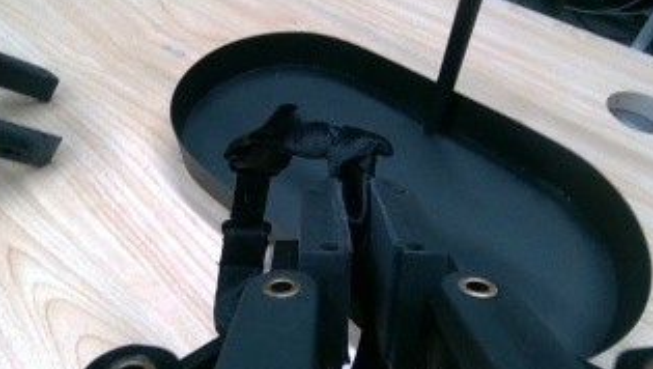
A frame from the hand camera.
Input: Depth estimate for the surface at (x=67, y=38), please.
Output: Around 38.2 cm.
Input: Depth estimate for the surface at (x=46, y=231), please.
Output: Around 25.3 cm.
Input: Depth estimate for the surface at (x=218, y=63), please.
Output: Around 33.1 cm.
Input: Depth estimate for the surface at (x=419, y=285), please.
Output: Around 7.7 cm.
Input: Depth estimate for the surface at (x=452, y=341), please.
Output: Around 6.5 cm.
